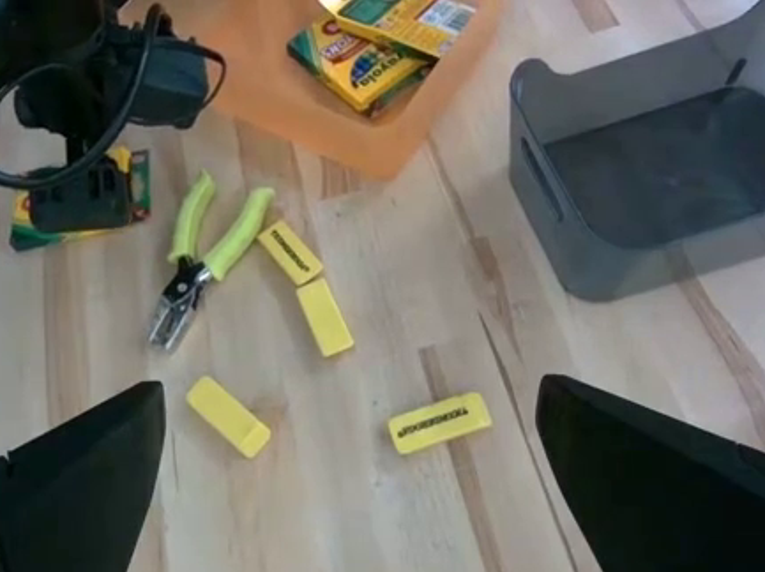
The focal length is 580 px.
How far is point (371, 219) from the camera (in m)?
0.405
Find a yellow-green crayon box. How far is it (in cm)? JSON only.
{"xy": [370, 75], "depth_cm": 43.5}
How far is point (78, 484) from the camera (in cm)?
7.3
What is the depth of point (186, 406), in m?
0.374
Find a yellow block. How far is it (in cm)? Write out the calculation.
Position in the image: (451, 419)
Edge pixels: (393, 437), (485, 407)
Apparent size = sqrt((485 - 393)^2 + (437 - 407)^2) = 97 px
True size: about 5.6 cm
Depth = focal length * true size / apparent size = 580 * 5.6 / 97 = 33.5 cm
